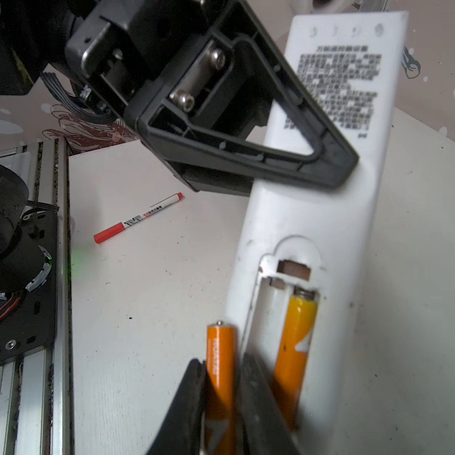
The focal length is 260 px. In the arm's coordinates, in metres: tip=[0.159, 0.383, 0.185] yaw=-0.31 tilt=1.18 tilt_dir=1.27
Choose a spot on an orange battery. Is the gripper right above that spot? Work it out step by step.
Orange battery: pixel (293, 354)
Spot straight below the gripper: (219, 369)
Error right in the image ≈ 0.025 m
Error up in the image ≈ 0.002 m
Image right, in the arm's axes = (cos(yaw), sin(yaw)) = (cos(-0.31), sin(-0.31)) = (0.952, -0.305)
Image up, in the arm's axes = (-sin(yaw), cos(yaw)) = (0.305, 0.952)
Move = error right × image right + error up × image up = 0.025 × (0.952, -0.305) + 0.002 × (0.305, 0.952) = (0.024, -0.006) m
Target = tip + move = (0.159, 0.383) + (0.024, -0.006) = (0.183, 0.377) m
Distance to move = √(0.024² + (-0.006)²) = 0.025 m
Lined up (within 0.02 m)? 0.025 ≥ 0.02, so no
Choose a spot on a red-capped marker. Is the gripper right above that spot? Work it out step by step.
Red-capped marker: pixel (169, 201)
Spot straight below the gripper: (219, 369)
Error right in the image ≈ -0.085 m
Error up in the image ≈ 0.266 m
Image right, in the arm's axes = (cos(yaw), sin(yaw)) = (cos(-0.31), sin(-0.31)) = (0.952, -0.305)
Image up, in the arm's axes = (-sin(yaw), cos(yaw)) = (0.305, 0.952)
Move = error right × image right + error up × image up = -0.085 × (0.952, -0.305) + 0.266 × (0.305, 0.952) = (0.000, 0.279) m
Target = tip + move = (0.159, 0.383) + (0.000, 0.279) = (0.159, 0.662) m
Distance to move = √(0.000² + 0.279²) = 0.279 m
Lined up (within 0.02 m)? 0.279 ≥ 0.02, so no
